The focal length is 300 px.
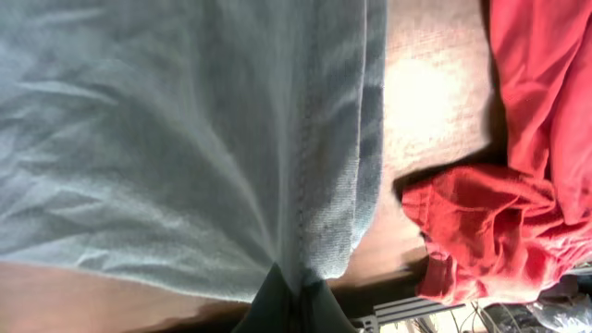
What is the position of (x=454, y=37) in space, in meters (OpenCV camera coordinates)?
(0.079, -0.063, 0.145)

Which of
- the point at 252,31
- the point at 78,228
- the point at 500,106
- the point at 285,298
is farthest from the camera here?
the point at 78,228

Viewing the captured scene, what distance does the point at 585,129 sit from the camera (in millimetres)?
163

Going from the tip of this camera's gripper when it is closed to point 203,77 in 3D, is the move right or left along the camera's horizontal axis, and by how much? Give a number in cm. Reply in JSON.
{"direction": "left", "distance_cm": 4.2}

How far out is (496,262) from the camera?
0.201 metres

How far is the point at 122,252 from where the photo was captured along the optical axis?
0.210 meters

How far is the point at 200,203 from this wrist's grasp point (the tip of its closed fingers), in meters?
0.110

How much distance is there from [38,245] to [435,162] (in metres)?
0.277

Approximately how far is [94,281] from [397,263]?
26.8cm

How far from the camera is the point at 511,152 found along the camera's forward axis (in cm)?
17.6

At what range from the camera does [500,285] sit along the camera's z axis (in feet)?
0.712

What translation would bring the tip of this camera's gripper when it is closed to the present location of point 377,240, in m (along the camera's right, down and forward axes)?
(0.073, 0.029, 0.162)

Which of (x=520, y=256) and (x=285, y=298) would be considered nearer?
(x=285, y=298)

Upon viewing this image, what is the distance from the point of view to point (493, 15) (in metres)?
0.135

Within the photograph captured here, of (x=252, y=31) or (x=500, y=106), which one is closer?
(x=252, y=31)

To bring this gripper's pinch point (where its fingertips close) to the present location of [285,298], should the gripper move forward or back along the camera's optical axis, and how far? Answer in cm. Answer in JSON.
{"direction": "back", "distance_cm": 2.6}

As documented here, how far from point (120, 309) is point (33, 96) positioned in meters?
0.226

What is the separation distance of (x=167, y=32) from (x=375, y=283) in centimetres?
29.0

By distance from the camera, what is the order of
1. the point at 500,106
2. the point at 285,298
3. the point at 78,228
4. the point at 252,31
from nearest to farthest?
the point at 285,298
the point at 252,31
the point at 500,106
the point at 78,228

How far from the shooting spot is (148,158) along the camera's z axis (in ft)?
0.563

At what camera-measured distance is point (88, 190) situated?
0.181 m

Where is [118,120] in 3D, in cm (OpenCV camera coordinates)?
(-9.2, -2.4, 15.8)

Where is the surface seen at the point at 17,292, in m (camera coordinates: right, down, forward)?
(-0.230, 0.106, 0.248)

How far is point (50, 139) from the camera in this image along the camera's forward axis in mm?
160

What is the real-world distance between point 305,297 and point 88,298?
0.285 metres

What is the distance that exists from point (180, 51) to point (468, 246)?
21.5 cm

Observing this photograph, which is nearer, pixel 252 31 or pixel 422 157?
pixel 252 31
